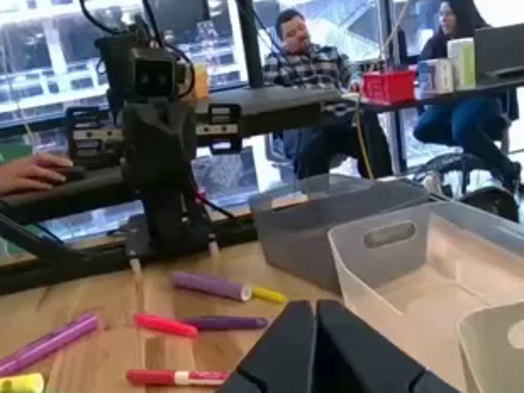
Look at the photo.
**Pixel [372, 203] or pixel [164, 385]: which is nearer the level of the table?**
The one that's lower is pixel [164, 385].

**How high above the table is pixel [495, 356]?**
Pixel [495, 356] is 0.057 m above the table.

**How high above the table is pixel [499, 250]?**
Measured up from the table, pixel [499, 250] is at 0.037 m.

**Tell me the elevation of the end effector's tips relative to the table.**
The fingertips are 0.208 m off the table.

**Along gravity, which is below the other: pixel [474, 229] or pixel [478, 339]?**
The one that's lower is pixel [474, 229].

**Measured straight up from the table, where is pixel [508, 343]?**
Pixel [508, 343] is 0.064 m above the table.

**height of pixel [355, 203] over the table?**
Measured up from the table, pixel [355, 203] is at 0.069 m.

